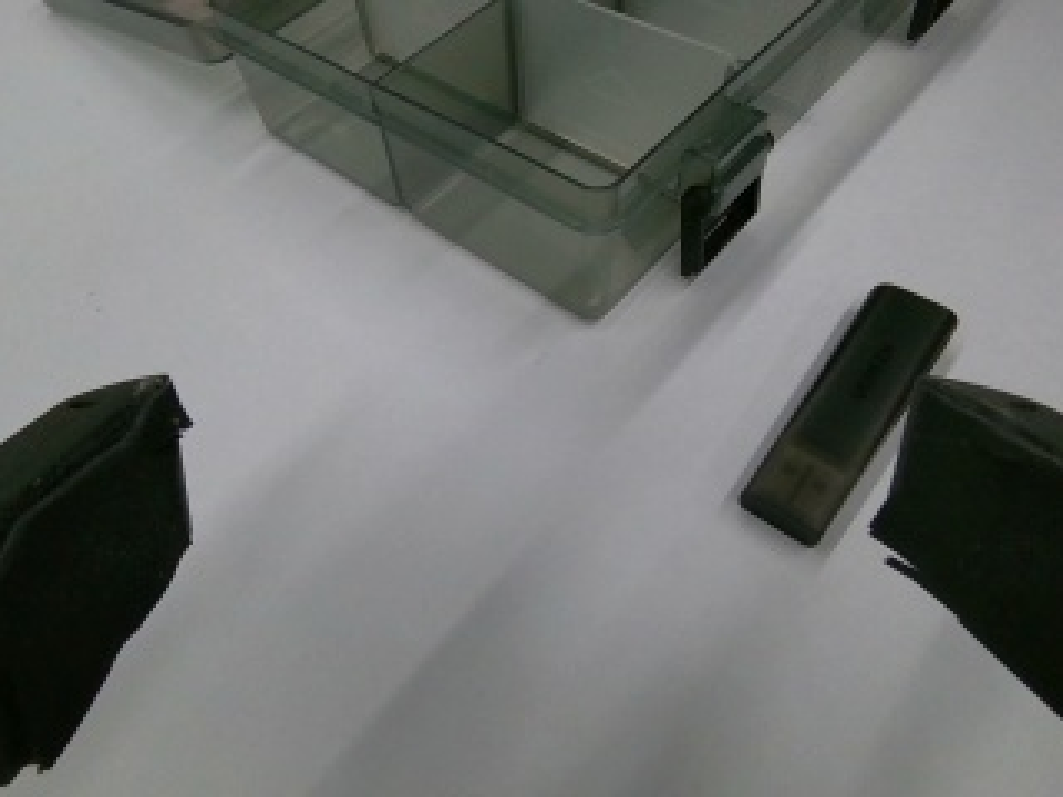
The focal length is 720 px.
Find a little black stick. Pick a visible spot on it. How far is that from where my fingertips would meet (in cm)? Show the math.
Where the fingertips would meet: at (546, 446), depth ~ 11.4 cm
Little black stick: at (848, 410), depth ~ 14.1 cm
Ahead = object depth - fingertip depth = 14.1 - 11.4 = 2.7 cm
Right of the fingertips ~ 6.2 cm
Down from the fingertips ~ -0.5 cm
Total distance = sqrt(ahead**2 + right**2 + down**2) = sqrt(2.7**2 + 6.2**2 + (-0.5)**2) = 6.8 cm
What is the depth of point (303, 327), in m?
0.177
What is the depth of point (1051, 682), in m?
0.066
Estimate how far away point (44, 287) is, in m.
0.195
